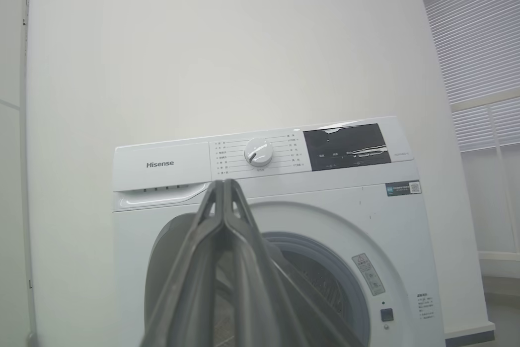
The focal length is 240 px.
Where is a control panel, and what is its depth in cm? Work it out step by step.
Position in the image: (260, 153)
Edges: (112, 177), (407, 143)
Apparent size = √((407 - 112)² + (177 - 143)²) = 297 px
Real size ≈ 59.3 cm
Distance = focal length × real size / apparent size = 240 × 59.3 / 297 = 47.9 cm
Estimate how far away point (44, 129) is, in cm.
112.9
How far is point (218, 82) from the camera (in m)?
1.110
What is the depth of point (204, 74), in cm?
111.8
